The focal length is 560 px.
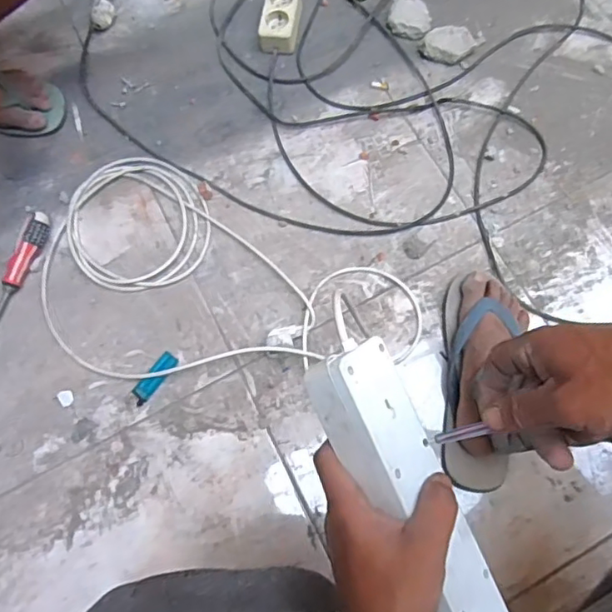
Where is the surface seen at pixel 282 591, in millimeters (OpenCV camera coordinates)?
(-17, 213, 440)

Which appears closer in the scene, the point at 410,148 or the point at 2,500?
the point at 2,500

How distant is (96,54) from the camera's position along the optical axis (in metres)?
0.926

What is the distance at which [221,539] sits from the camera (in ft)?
2.351

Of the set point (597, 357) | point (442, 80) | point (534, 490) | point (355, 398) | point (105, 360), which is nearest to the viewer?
point (597, 357)

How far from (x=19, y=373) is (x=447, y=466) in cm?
57.5

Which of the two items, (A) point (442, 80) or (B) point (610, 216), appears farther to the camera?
(A) point (442, 80)

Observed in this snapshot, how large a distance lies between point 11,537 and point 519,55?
3.280 ft

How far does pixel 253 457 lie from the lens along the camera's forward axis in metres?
0.742

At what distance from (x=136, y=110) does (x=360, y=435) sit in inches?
28.76

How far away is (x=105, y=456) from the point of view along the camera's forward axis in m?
0.753

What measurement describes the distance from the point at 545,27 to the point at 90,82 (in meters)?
0.751

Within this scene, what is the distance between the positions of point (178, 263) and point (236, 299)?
0.101 meters

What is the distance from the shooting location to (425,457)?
386 millimetres

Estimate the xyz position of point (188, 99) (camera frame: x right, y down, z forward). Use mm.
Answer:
(-189, -334, 900)

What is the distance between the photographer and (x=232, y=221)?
82.9 centimetres

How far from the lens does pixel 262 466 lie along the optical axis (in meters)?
0.739

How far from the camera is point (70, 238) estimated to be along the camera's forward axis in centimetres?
83.2

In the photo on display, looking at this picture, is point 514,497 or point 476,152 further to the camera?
point 476,152

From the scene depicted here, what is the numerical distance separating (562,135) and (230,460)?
676 millimetres

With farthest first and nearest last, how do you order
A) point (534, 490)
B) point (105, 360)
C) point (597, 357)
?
point (105, 360) > point (534, 490) > point (597, 357)

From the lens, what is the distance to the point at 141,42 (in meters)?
0.933

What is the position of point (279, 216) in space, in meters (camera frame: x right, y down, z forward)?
(-0.038, -0.133, 0.826)
